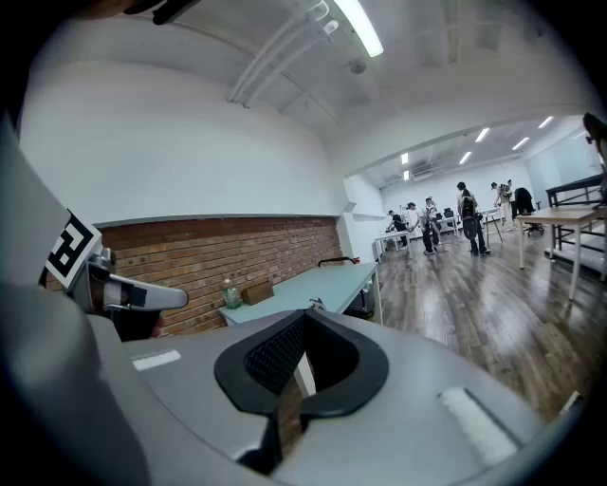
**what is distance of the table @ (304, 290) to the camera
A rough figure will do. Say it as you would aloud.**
three feet

